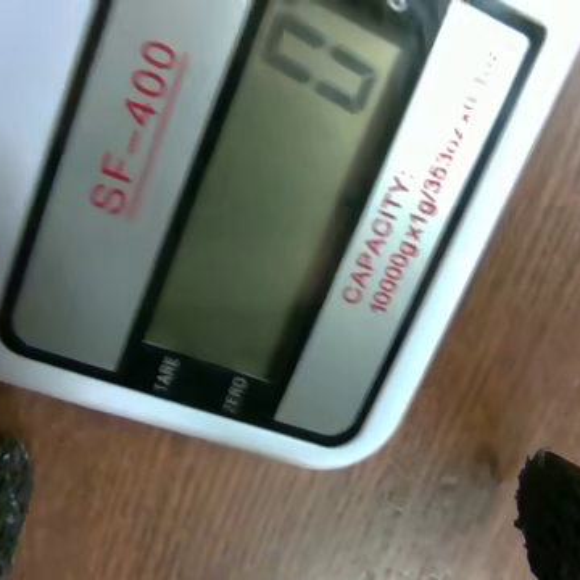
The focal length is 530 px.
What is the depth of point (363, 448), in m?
0.084
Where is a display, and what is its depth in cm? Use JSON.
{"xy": [313, 105], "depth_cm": 7.0}
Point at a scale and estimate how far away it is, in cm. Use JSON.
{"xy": [145, 202], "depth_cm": 7.0}
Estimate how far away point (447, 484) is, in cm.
10.3
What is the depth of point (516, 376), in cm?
9.9
